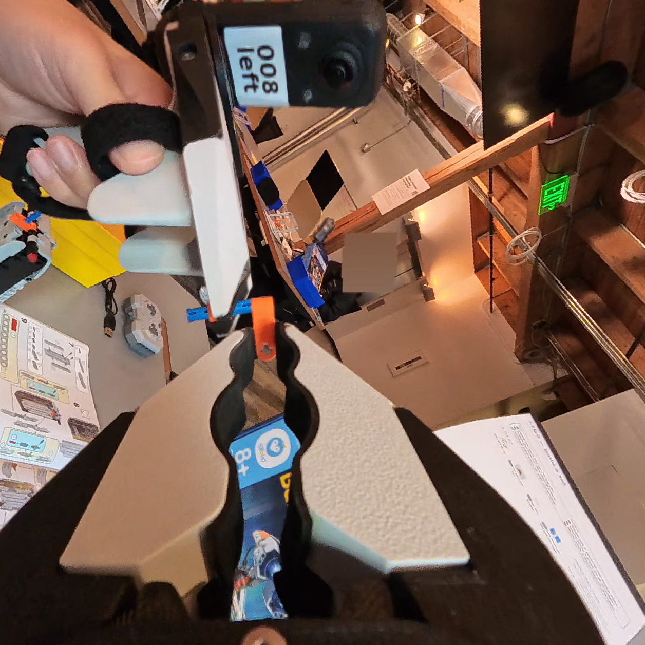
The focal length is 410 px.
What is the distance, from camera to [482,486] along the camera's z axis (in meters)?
0.078

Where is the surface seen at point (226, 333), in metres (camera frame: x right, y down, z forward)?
(-0.038, 0.005, 0.155)

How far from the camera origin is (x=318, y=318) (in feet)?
9.363

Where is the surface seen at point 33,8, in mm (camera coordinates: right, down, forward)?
(-121, -127, 171)

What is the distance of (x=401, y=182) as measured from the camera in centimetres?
390.2

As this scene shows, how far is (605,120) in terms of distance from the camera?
11.770 ft

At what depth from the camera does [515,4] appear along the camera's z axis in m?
2.875

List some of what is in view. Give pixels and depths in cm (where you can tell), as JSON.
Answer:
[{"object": "short orange beam", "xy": [262, 327]}, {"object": "blue pin", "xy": [198, 315]}, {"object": "instruction sheet", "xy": [34, 405], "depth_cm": 37.7}]

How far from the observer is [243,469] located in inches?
17.38

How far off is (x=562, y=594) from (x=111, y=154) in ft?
0.607

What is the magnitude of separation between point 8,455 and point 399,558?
416 mm

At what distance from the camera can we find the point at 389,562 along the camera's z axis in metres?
0.062

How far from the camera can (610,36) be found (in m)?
3.286
